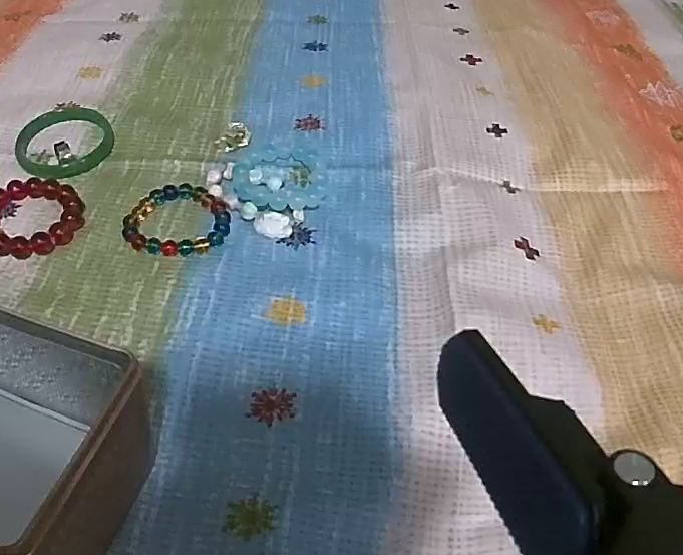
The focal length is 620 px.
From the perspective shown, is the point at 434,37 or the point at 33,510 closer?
the point at 33,510

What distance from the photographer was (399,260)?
357mm

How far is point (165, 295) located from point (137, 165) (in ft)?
0.399

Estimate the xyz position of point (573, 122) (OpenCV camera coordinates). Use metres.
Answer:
(0.193, -0.115, 0.466)

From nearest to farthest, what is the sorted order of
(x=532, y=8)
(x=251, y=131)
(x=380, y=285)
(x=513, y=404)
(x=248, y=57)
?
(x=513, y=404) → (x=380, y=285) → (x=251, y=131) → (x=248, y=57) → (x=532, y=8)

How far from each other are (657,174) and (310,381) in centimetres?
31.9

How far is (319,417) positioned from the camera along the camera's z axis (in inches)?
11.09

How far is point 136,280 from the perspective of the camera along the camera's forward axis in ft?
1.090

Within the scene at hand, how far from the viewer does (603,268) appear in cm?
36.3

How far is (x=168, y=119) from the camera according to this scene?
44.0 cm

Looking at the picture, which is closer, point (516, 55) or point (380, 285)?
point (380, 285)

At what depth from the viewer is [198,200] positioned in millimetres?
381

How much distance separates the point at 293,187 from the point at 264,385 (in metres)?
0.151

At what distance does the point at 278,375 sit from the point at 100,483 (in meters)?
0.112

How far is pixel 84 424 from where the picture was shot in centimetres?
25.3

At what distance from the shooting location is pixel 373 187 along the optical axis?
401mm

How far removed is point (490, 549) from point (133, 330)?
0.207 meters

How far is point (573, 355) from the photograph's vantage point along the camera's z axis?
31.7cm

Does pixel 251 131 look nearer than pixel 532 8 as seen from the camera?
Yes

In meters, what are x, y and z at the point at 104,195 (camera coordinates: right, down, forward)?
(-0.153, -0.052, 0.377)

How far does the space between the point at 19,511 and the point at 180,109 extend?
0.324 metres

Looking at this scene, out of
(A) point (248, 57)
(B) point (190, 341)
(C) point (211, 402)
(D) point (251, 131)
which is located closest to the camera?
(C) point (211, 402)

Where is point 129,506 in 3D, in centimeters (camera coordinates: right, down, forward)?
(-8.4, 10.0, 24.0)
